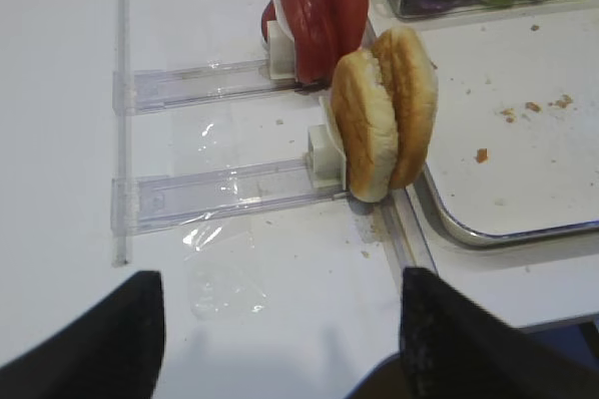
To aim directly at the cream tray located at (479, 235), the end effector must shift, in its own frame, down.
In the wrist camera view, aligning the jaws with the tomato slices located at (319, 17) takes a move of 0.029 m right and 0.057 m up.
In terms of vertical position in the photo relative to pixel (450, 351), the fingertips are further up.
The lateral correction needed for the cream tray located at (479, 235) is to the right.
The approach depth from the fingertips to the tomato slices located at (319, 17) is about 0.255 m.
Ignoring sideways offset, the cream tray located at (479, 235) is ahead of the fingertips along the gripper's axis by 0.156 m.
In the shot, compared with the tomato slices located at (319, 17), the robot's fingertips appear lower.
